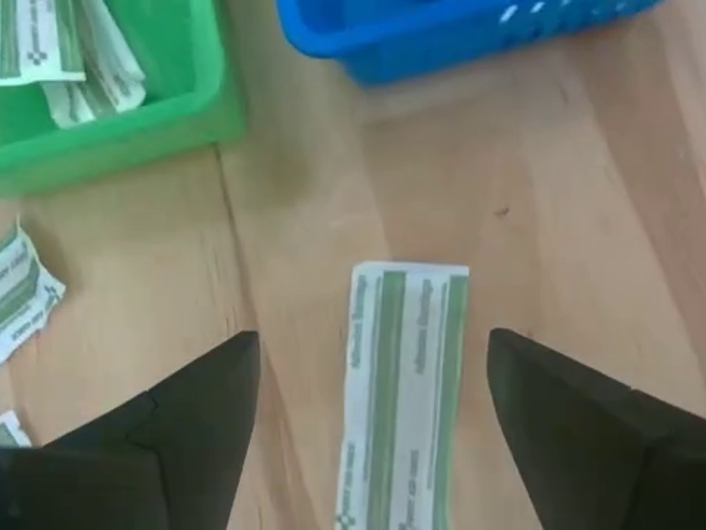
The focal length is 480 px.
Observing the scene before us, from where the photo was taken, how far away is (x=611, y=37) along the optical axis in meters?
0.146

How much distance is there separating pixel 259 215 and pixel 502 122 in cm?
8.1

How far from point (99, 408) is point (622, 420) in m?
0.156

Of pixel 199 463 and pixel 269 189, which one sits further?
pixel 269 189

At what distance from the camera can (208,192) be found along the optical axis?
15.7cm

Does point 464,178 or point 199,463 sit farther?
point 464,178

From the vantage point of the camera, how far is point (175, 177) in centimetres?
15.8

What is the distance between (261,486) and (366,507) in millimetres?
34

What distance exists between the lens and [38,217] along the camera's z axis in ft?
0.531

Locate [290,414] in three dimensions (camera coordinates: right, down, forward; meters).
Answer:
(-0.020, 0.048, 0.152)

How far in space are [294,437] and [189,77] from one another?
0.399ft

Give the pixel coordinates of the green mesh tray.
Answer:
(87,140)

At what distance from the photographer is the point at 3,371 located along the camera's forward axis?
162 mm

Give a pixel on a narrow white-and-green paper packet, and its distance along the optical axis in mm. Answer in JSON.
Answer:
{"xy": [405, 386], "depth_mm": 149}

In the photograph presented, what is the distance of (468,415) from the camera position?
5.77 inches

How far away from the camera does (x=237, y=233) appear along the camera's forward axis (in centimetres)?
15.5

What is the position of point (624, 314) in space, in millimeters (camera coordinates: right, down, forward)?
(80, 15, 143)

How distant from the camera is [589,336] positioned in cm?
14.4
